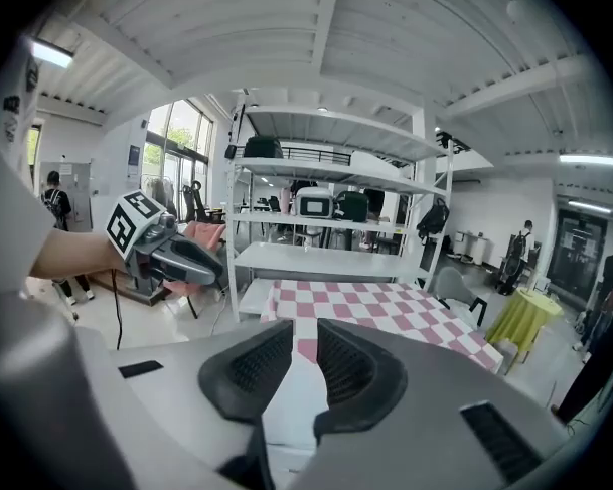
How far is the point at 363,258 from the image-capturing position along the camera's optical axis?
168.5 centimetres

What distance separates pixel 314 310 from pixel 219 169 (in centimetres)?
705.1

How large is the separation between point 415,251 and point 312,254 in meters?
1.383

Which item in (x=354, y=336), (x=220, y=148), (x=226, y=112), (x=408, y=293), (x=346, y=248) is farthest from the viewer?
(x=220, y=148)

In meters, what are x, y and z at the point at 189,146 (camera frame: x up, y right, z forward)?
(3.385, -4.024, 3.912)

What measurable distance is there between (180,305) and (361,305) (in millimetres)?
1892

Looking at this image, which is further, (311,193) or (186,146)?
(186,146)

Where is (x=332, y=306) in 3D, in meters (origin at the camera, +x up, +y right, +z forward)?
(-0.240, 0.102, 0.567)

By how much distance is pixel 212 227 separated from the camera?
5.418 feet

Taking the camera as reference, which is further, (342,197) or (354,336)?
(342,197)

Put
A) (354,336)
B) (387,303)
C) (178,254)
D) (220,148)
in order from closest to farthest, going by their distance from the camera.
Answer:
1. (354,336)
2. (178,254)
3. (387,303)
4. (220,148)

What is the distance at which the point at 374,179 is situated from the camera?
120.0cm

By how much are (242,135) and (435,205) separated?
25.409 feet

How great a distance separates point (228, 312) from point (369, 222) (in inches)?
66.24

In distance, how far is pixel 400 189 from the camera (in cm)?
152.4

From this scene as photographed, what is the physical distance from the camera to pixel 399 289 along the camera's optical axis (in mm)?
720

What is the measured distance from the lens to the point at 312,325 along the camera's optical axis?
0.460 m

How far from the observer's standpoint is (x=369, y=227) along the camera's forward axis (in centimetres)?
118.9

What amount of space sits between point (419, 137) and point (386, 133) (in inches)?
12.62

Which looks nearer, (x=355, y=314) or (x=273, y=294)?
(x=355, y=314)

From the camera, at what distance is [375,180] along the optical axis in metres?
1.251

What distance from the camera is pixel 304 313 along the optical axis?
51.5 centimetres

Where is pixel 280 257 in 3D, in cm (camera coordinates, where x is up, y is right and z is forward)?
(-11.6, -25.0, 143.7)
